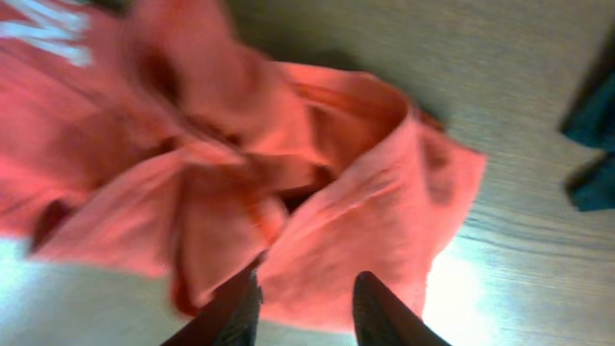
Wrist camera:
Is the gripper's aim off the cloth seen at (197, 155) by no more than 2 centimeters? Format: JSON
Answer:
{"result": false}
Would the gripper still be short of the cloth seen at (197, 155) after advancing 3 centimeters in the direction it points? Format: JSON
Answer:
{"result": true}
